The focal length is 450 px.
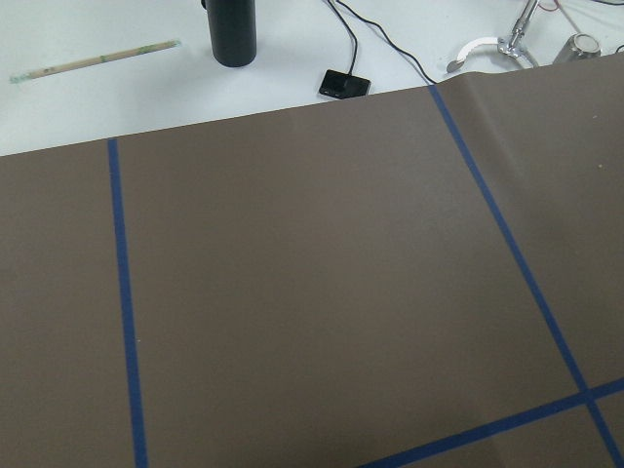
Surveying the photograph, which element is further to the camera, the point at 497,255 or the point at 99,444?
the point at 497,255

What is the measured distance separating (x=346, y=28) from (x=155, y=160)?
45.3 centimetres

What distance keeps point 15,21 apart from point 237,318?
661 mm

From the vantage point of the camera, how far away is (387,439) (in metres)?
0.398

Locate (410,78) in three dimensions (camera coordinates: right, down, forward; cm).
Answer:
(16.3, -25.9, 74.4)

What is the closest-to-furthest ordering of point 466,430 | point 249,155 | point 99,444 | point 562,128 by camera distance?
point 99,444 < point 466,430 < point 249,155 < point 562,128

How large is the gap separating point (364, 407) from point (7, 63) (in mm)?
719

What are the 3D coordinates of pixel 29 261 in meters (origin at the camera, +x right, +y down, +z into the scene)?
(-0.279, 0.025, 0.446)

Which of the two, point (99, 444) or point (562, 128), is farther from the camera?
point (562, 128)

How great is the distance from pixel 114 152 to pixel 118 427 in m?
0.291

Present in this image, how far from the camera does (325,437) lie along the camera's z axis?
395mm

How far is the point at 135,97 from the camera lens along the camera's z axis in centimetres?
67.6

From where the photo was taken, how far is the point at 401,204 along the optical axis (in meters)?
0.508

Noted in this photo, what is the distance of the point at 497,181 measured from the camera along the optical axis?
0.531m

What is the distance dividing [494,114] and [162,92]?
18.75 inches

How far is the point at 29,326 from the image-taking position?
0.418 m

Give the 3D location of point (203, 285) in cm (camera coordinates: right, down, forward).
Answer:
(-10.8, 4.9, 44.8)

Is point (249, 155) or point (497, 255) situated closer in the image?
point (497, 255)

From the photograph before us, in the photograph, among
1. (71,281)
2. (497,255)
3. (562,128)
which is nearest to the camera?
(71,281)

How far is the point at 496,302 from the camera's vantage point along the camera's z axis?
464 mm

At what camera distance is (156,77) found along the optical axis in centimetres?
69.8

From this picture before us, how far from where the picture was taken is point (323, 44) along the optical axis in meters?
0.761

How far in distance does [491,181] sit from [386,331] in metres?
0.227
